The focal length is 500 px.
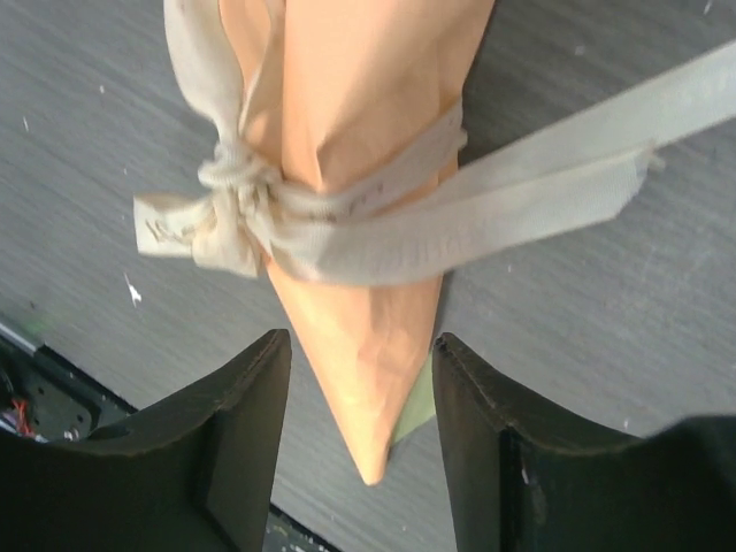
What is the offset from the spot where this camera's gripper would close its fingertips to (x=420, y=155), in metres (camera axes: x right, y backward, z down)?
(0.021, -0.017, -0.060)

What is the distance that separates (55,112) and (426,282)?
0.811 feet

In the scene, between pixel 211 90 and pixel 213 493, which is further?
pixel 211 90

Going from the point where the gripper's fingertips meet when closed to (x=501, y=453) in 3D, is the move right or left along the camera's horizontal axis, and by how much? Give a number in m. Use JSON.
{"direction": "right", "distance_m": 0.023}

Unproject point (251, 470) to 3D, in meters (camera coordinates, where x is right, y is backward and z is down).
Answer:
(-0.024, -0.100, 0.039)

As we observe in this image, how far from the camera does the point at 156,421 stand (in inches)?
3.14

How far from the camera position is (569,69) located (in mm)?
198

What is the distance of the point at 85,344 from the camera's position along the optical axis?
0.369 m

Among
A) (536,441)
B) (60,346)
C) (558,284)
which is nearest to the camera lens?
(536,441)

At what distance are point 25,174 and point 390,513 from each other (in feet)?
1.072

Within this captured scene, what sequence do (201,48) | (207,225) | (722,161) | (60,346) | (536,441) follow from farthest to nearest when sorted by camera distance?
(60,346) → (722,161) → (207,225) → (201,48) → (536,441)

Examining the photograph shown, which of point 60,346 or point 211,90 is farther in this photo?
point 60,346

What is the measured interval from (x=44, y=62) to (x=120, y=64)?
55 mm

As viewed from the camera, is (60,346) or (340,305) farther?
(60,346)

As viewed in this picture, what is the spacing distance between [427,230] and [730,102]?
0.123 m

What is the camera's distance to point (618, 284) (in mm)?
223

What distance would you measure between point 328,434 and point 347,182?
0.214 meters

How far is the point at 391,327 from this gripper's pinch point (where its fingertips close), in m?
0.063

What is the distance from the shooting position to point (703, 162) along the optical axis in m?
0.194

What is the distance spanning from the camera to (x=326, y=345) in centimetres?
21.3

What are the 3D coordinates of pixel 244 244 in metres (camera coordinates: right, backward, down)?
(-0.042, -0.170, -0.011)

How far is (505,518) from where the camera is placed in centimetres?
7.1

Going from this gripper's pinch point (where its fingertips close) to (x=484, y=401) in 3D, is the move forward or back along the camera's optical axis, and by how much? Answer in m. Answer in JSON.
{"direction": "back", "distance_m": 0.060}

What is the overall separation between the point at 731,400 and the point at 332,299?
0.620ft

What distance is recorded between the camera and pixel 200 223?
16.9 cm

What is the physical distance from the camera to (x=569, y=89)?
200 millimetres

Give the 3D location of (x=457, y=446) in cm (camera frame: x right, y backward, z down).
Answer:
(1.9, -10.7, 3.7)
